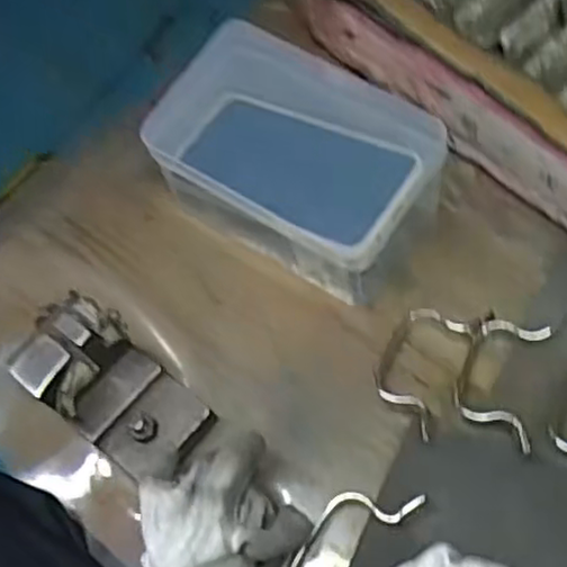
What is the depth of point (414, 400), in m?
0.495
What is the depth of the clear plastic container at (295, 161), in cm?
53.4
